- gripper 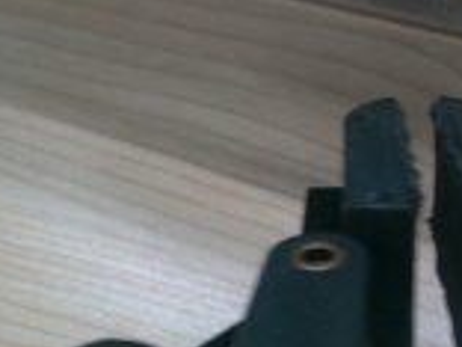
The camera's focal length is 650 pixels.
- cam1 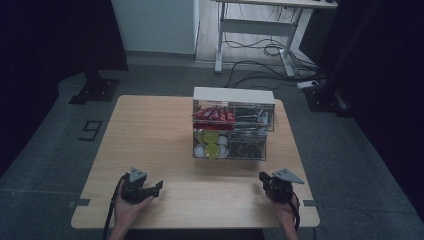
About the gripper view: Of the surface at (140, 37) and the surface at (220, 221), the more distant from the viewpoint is the surface at (140, 37).
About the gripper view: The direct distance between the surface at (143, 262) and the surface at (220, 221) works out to 20 millimeters.
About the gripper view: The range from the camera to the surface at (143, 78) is 202 millimeters.
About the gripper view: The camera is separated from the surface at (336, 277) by 66 millimeters.
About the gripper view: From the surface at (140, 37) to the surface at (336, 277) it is 161 millimeters.
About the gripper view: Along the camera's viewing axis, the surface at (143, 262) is 165 millimeters out.
